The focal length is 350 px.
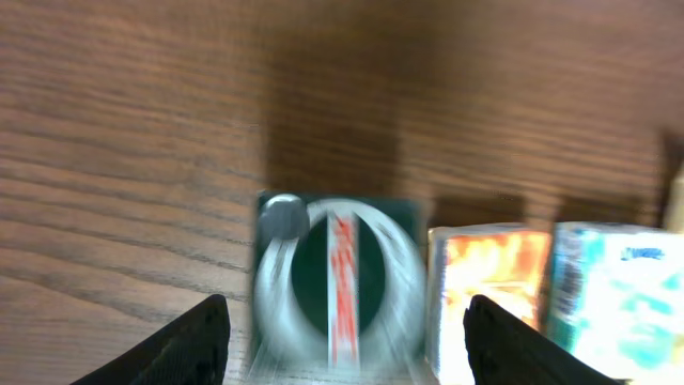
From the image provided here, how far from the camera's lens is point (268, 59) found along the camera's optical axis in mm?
162

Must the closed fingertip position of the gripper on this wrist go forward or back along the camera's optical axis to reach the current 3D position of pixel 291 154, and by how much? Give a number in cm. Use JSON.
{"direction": "forward", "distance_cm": 7.3}

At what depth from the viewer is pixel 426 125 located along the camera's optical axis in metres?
0.173

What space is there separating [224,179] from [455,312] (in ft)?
0.404

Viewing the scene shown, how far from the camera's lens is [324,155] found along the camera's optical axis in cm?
17.0

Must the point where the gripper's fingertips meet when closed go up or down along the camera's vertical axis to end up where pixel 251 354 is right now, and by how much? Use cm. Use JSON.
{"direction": "down", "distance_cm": 4.9}

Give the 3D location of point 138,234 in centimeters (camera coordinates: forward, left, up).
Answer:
(16.5, 9.9, -2.0)

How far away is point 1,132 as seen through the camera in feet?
0.506

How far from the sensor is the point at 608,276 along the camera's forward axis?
0.160 m

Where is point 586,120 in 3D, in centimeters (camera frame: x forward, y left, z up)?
(18.2, -12.8, 3.8)

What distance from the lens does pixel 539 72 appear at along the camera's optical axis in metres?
0.176

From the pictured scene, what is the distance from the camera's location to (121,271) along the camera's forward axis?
166 millimetres

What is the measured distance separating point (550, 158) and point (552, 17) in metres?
0.071

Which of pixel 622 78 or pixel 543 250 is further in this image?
pixel 622 78

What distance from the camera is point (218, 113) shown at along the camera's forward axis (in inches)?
6.41

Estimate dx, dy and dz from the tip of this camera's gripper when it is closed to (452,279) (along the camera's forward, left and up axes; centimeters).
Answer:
(5.8, -4.9, -0.4)

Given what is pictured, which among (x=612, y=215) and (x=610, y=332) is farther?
(x=612, y=215)

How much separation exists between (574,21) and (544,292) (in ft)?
0.468

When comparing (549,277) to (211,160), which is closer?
(211,160)

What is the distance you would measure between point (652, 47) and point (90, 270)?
30.6 centimetres

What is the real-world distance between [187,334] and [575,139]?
0.652ft

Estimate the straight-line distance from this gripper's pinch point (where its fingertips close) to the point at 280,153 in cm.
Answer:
9.4

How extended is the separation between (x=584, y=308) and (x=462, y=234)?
71mm

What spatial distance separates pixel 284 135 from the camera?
167mm

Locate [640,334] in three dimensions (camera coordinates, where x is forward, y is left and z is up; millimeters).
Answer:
(166, -143, -68)
